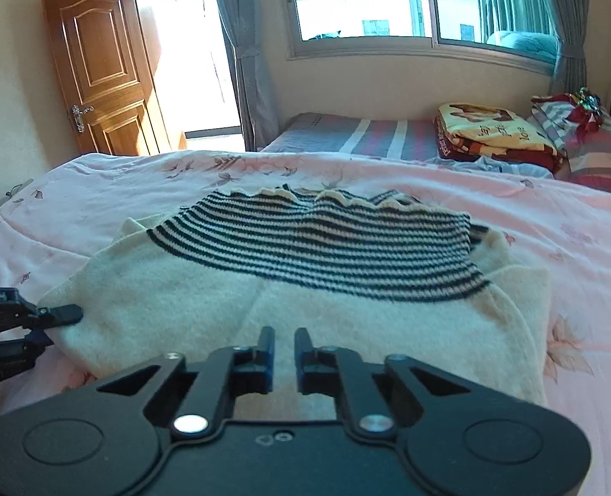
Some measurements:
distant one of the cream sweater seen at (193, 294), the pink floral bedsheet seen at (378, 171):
pink floral bedsheet
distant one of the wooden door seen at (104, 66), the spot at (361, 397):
wooden door seen at (104, 66)
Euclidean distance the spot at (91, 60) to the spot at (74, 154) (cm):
67.8
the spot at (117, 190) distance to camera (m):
0.482
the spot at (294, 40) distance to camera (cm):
161.1
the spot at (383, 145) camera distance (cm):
127.9
